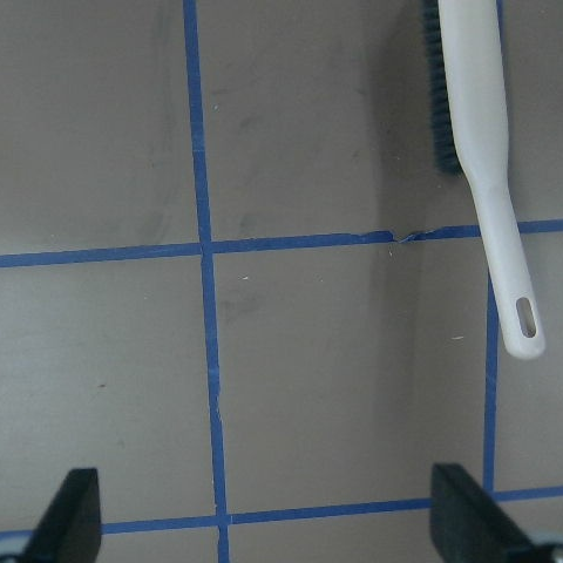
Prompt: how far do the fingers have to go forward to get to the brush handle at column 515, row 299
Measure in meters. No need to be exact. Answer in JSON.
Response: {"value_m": 0.21}

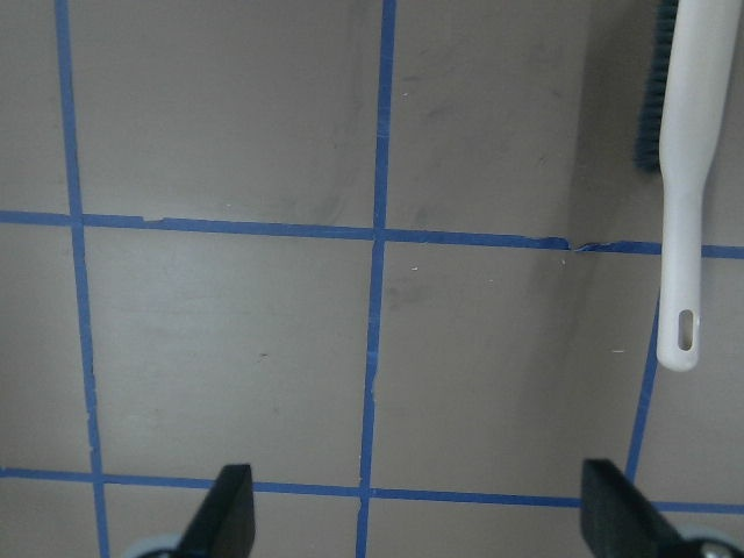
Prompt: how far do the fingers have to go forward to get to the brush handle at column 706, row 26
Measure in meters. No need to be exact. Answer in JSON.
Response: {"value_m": 0.20}

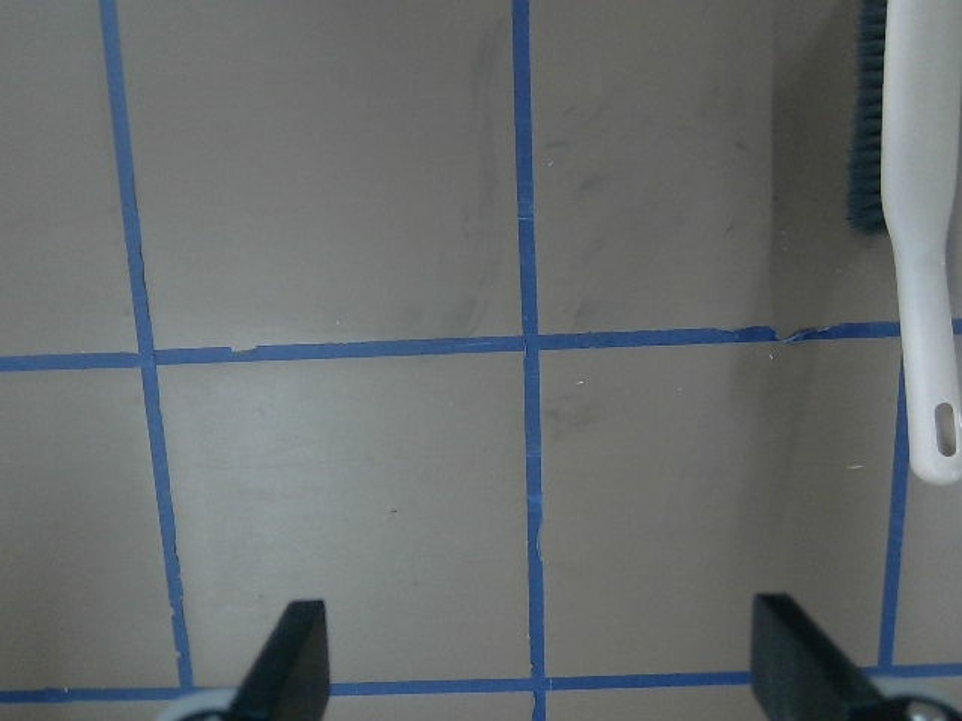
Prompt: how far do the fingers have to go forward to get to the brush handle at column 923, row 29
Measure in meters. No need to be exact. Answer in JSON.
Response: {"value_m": 0.21}

